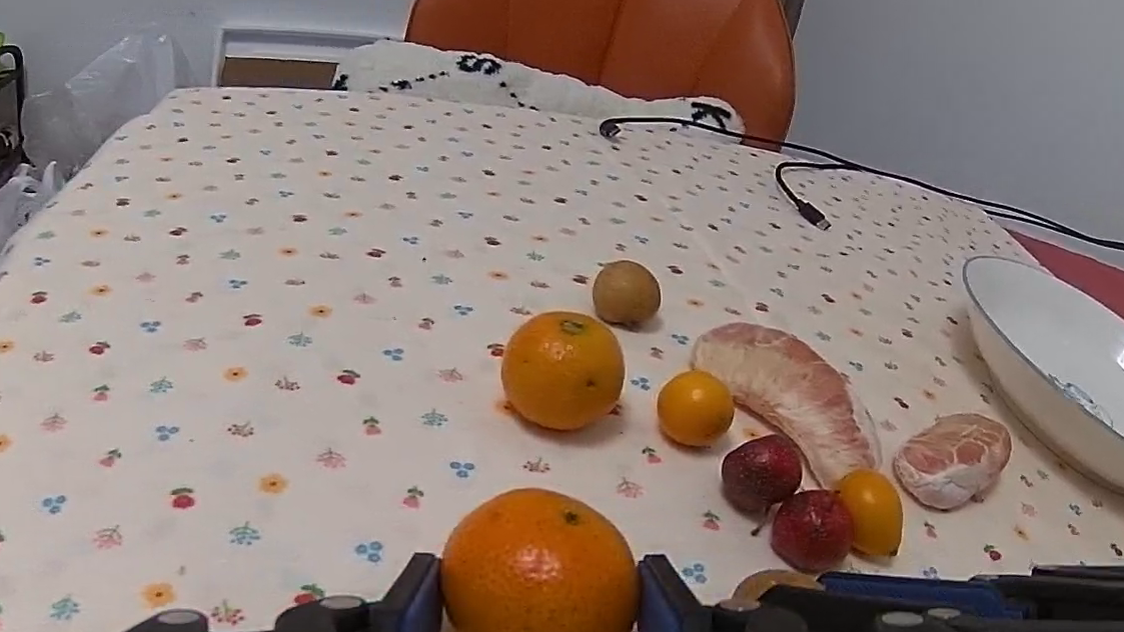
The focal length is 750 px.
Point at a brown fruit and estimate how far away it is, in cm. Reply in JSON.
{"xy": [627, 293], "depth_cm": 29.2}
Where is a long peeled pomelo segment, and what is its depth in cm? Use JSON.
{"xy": [777, 374], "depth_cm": 26.9}
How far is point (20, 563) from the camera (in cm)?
15.2
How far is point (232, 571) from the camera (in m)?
0.170
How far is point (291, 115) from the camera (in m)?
0.429
